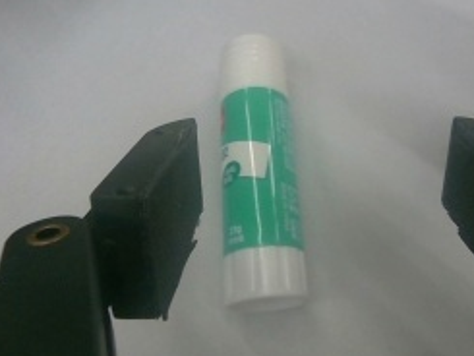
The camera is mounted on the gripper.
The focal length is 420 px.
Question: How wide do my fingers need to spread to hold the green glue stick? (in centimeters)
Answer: roughly 2.3 cm

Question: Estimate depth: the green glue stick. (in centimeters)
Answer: roughly 11.8 cm

